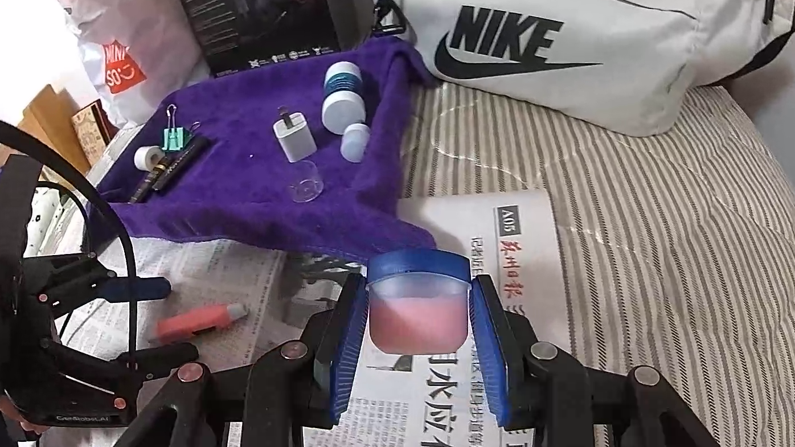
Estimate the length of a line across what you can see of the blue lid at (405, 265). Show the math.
Real size ≈ 3.5 cm
Edge pixels: (368, 265), (469, 265)
Size in pixels = 469 − 368 = 101 px
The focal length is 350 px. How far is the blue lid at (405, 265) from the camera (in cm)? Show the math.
Depth = focal length × real size / size in pixels = 350 × 3.5 / 101 = 12.1 cm
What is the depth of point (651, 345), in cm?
14.5
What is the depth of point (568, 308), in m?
0.168
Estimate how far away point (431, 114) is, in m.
0.302
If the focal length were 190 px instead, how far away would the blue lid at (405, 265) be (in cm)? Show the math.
Depth = focal length × real size / size in pixels = 190 × 3.5 / 101 = 6.6 cm
